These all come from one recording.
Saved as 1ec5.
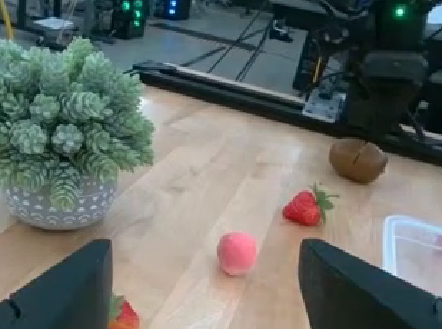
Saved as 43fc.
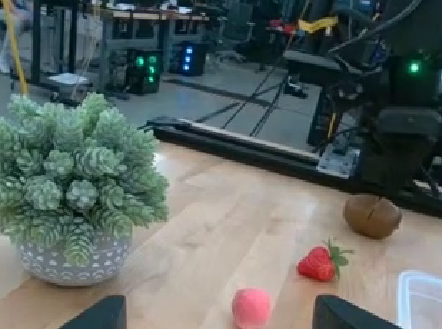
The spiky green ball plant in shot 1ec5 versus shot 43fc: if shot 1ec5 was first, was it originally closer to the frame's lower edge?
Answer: No.
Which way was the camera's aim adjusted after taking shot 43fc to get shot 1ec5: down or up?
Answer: Down.
